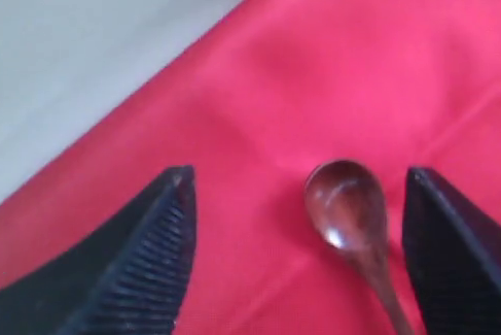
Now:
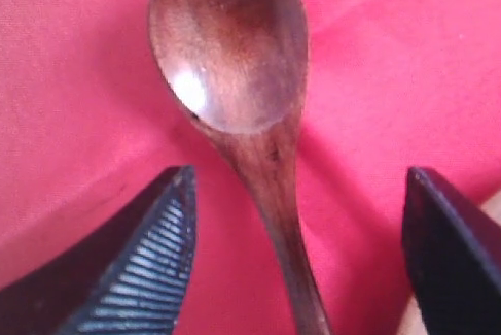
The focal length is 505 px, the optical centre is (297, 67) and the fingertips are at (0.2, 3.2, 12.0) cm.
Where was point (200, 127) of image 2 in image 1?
[335, 251]
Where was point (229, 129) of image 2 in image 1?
[351, 249]
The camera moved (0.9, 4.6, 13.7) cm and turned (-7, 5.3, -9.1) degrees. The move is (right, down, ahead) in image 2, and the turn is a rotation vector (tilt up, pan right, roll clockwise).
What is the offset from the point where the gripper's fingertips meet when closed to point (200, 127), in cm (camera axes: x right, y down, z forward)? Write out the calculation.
Match in image 1: (335, 251)
Lens distortion: small
Without the rotation = (335, 251) rotated by (7, -5.3, 9.1) degrees = (264, 184)
Shift in x = 264 - 200 = 64 px
Pixels from centre = 264 - 297 = -33 px
Depth = (focal length × move right - pixels from centre × move ahead) / shift = (505 × 0.9 - (-33) × 13.7) / 64 = (454.5 - (-452.1)) / 64 = 906.6 / 64 = 14.2 cm
Right of the camera = (x - centre x) × depth / focal length = (200 - 297) × 14.2 / 505 = -2.7 cm
Down from the camera = (y - centre y) × depth / focal length = (127 - 67) × 14.2 / 505 = 1.7 cm
Offset = (right, down, depth) - fingertips = (-2.7, 1.7, 14.2) - (0.2, 3.2, 12.0) = (-2.9, -1.5, 2.2) cm
Is that point where the fingertips would close? no
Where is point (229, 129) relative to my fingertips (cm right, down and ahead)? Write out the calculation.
Match in image 1: (351, 249)
Lens distortion: small
Without the rotation = (351, 249) rotated by (7, -5.3, 9.1) degrees = (280, 184)
Shift in y = 184 - 129 = 55 px
Pixels from centre = 184 - 67 = 117 px
Depth = (focal length × move down - pixels from centre × move ahead) / shift = (505 × 4.6 - 117 × 13.7) / 55 = (2323 - 1602.9) / 55 = 720.1 / 55 = 13.1 cm
Right of the camera = (x - centre x) × depth / focal length = (229 - 297) × 13.1 / 505 = -1.8 cm
Down from the camera = (y - centre y) × depth / focal length = (129 - 67) × 13.1 / 505 = 1.6 cm
Offset = (right, down, depth) - fingertips = (-1.8, 1.6, 13.1) - (0.2, 3.2, 12.0) = (-2.0, -1.6, 1.1) cm
Is that point where the fingertips would close? no
